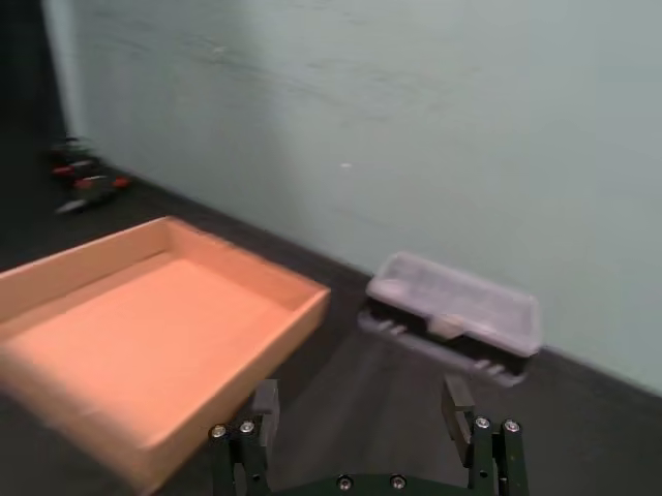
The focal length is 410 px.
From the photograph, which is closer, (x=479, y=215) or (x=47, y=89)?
(x=479, y=215)

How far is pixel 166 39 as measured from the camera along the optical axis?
841mm

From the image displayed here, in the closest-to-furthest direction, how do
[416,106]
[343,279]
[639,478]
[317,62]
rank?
[639,478], [343,279], [416,106], [317,62]

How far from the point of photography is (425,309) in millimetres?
369

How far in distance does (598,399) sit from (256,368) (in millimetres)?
322

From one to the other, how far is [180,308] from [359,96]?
1.606 feet

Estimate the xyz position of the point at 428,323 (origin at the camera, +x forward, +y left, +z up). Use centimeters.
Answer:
(37.1, -9.0, -6.9)

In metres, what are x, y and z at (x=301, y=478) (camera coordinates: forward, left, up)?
(0.254, 0.018, -0.145)

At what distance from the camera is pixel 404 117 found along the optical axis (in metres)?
0.67

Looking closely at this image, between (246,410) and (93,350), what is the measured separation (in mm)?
127

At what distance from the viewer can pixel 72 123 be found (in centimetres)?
101.3

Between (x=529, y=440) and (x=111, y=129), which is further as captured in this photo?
(x=111, y=129)

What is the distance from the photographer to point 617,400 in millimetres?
383

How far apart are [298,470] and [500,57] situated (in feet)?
1.94

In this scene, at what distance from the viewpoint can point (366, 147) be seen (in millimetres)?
720

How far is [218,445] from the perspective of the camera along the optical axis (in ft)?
0.42

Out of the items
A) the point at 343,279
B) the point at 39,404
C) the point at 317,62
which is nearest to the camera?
the point at 39,404

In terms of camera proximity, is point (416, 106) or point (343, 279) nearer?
point (343, 279)

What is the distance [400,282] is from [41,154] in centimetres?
56.6

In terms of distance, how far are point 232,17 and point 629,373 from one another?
0.92m

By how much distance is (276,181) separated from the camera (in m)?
0.83

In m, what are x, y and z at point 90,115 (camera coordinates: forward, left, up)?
(1.020, 0.606, 0.338)

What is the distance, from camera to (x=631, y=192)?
0.56 metres
